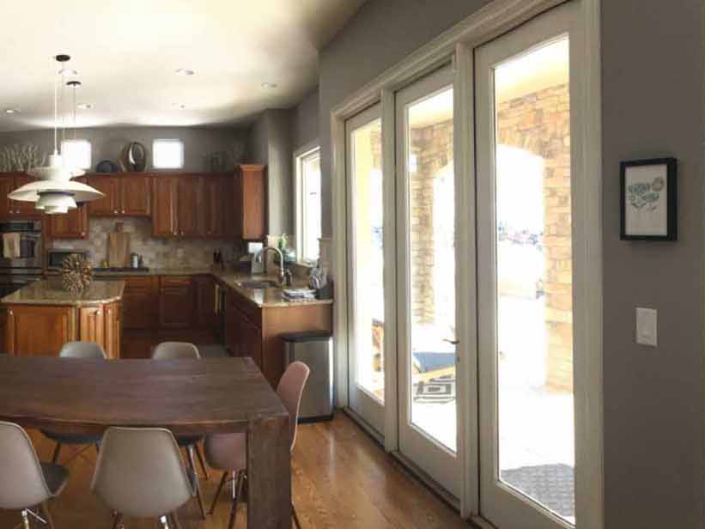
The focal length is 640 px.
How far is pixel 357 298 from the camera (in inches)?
170

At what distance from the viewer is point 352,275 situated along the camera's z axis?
427 cm

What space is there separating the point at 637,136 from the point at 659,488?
40.4 inches

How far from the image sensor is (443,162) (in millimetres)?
3242

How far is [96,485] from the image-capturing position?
2031mm

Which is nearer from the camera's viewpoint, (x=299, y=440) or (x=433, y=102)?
(x=433, y=102)

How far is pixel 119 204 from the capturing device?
7825mm

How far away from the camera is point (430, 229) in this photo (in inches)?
135

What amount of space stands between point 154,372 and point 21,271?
235 inches

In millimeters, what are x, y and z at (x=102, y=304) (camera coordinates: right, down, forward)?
(-1939, 308, 4666)

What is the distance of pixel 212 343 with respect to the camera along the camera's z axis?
742cm

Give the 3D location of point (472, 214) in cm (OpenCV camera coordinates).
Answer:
(50, -22, 286)

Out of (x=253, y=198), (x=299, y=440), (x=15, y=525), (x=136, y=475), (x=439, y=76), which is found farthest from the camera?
(x=253, y=198)

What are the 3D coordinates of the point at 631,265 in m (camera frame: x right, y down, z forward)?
(0.81, 0.00, 2.03)

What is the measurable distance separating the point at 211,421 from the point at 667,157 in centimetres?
160

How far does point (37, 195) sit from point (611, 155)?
12.1 ft

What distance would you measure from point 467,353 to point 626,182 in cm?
116

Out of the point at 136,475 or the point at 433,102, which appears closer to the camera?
the point at 136,475

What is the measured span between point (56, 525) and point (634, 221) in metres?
2.57

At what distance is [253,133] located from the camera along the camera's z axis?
8036mm

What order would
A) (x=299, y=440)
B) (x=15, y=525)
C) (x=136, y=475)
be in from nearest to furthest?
(x=136, y=475)
(x=15, y=525)
(x=299, y=440)

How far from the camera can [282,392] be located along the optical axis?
2904mm
